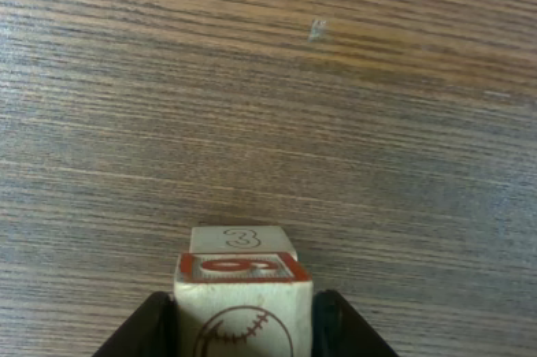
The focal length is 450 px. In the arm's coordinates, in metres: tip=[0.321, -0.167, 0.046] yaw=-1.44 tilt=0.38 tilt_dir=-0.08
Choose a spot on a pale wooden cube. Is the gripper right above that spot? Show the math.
Pale wooden cube: pixel (241, 293)
Where the gripper would land: (242, 315)
Offset right in the picture ≈ 0.000 m
Offset up in the picture ≈ 0.006 m
Picture right, in the arm's axes = (cos(yaw), sin(yaw)) = (cos(-1.44), sin(-1.44)) = (0.130, -0.991)
Picture up, in the arm's axes = (-sin(yaw), cos(yaw)) = (0.991, 0.130)
Move = offset right · picture right + offset up · picture up = 0.000 · (0.130, -0.991) + 0.006 · (0.991, 0.130) = (0.006, 0.001) m
Goal = tip + move = (0.321, -0.167) + (0.006, 0.001) = (0.327, -0.166) m
Distance to move = √(0.006² + 0.001²) = 0.006 m
Lined up (within 0.02 m)? 0.006 < 0.02, so yes
